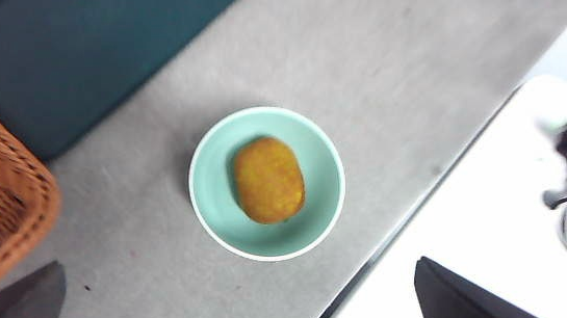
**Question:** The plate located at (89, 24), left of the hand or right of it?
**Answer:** left

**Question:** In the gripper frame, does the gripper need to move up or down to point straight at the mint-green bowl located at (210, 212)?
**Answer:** down

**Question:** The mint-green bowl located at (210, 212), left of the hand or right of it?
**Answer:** left

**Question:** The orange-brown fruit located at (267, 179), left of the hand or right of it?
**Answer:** right

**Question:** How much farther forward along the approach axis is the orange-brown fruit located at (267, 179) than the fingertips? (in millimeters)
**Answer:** 239 millimeters

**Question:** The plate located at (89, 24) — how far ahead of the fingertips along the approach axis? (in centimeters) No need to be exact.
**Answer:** 35 centimeters

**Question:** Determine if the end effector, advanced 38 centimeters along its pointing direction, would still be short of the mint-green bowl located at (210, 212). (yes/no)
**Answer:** no

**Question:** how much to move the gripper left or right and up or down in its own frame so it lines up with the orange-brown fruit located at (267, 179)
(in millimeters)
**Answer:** right 20 millimeters, then down 75 millimeters

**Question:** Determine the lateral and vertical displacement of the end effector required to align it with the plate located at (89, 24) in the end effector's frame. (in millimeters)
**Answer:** left 142 millimeters, then up 34 millimeters

